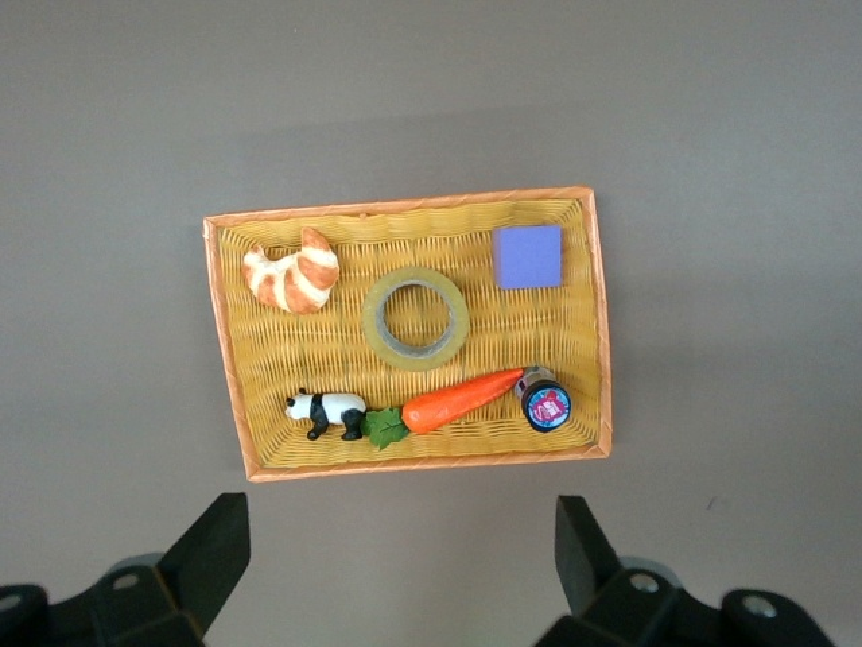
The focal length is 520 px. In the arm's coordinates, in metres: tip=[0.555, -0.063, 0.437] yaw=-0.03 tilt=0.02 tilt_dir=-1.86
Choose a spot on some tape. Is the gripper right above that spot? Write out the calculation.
Tape: pixel (411, 357)
Where the gripper would land: (429, 341)
Offset right in the picture: about -0.018 m
Offset up in the picture: about -0.011 m
Picture right, in the arm's axes = (cos(yaw), sin(yaw)) = (cos(-0.03), sin(-0.03)) = (1.000, -0.030)
Picture up, in the arm's axes = (-sin(yaw), cos(yaw)) = (0.030, 1.000)
Move = offset right * picture right + offset up * picture up = -0.018 * (1.000, -0.030) + (-0.011) * (0.030, 1.000) = (-0.018, -0.010) m
Goal = tip + move = (0.555, -0.063) + (-0.018, -0.010) = (0.537, -0.073) m
Length of the move = sqrt((-0.018)^2 + (-0.010)^2) = 0.021 m
Lined up (within 0.02 m)? 0.021 >= 0.02, so no
